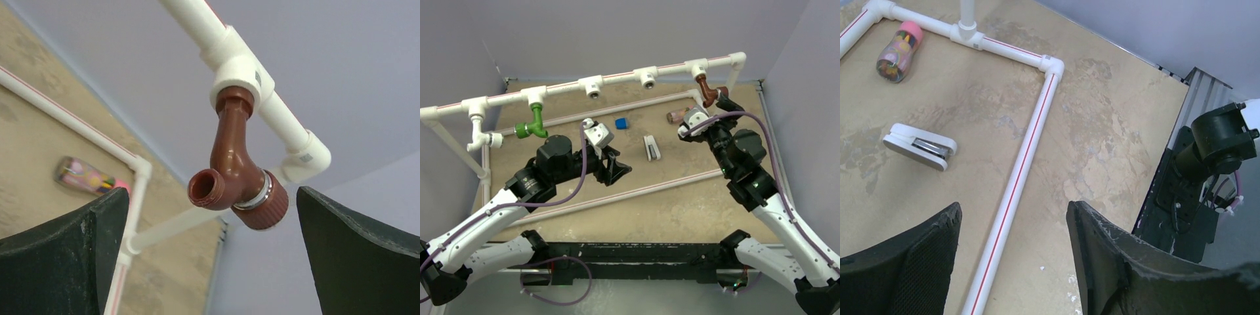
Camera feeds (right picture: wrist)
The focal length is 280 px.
Question: How far forward until the jaws are level with the floor pipe located at (1018,177)?
Answer: 0.196 m

Question: Estimate the straight-line distance from the gripper tips to the white stapler located at (919,145).
Answer: 0.325 m

Question: Compute the lateral displacement of the floor pipe located at (1018,177) from the center of the fingertips.
Answer: 0.018 m to the left

